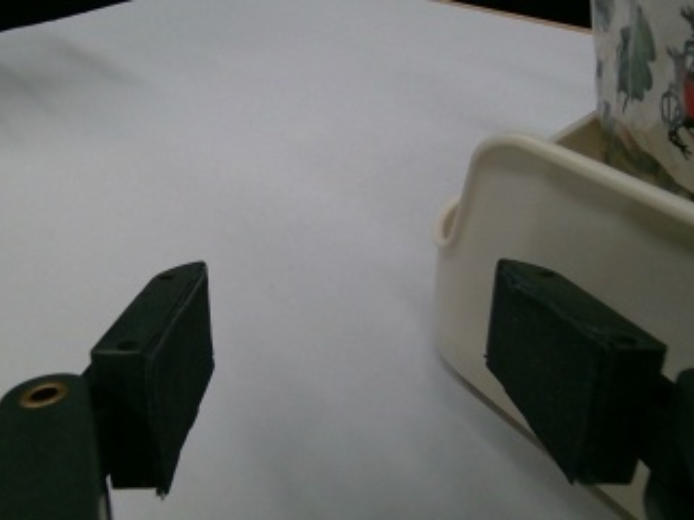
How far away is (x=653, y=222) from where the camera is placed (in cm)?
8.0

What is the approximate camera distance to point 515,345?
0.09 metres

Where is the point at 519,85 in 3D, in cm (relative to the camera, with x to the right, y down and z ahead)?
(11.7, -12.0, 33.3)

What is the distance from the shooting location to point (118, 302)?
18.8cm

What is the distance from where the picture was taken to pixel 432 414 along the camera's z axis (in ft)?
0.50

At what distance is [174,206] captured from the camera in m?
0.23

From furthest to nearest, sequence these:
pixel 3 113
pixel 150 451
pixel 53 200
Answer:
1. pixel 3 113
2. pixel 53 200
3. pixel 150 451

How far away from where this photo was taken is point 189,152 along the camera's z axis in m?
0.27

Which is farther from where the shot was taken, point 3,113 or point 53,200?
point 3,113

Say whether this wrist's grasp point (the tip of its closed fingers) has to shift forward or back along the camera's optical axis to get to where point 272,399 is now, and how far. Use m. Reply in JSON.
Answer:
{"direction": "forward", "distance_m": 0.044}

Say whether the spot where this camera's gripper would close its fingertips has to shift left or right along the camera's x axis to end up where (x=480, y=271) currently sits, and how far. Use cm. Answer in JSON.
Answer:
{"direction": "right", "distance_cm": 3.3}

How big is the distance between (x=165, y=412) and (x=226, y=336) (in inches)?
4.26

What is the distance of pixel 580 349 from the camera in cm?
7.1

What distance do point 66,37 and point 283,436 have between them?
0.47m

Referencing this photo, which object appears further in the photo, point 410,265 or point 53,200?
point 53,200

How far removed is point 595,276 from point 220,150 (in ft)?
0.76

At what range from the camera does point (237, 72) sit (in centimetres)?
36.1

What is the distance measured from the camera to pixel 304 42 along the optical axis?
0.41m

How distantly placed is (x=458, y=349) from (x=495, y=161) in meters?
0.06

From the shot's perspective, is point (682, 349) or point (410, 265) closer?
point (682, 349)

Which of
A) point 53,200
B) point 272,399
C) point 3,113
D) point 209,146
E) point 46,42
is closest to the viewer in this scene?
point 272,399

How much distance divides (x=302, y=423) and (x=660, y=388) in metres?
0.10

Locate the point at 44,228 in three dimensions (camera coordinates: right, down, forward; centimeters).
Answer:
(-15.1, -1.6, 22.4)

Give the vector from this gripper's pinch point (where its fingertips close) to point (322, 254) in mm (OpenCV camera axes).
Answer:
(-11, -9, 96)

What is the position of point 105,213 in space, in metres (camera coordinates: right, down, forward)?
(-0.124, -0.024, 0.232)

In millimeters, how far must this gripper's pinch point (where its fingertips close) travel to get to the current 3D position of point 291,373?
64

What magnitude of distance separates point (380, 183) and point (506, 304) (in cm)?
16.8
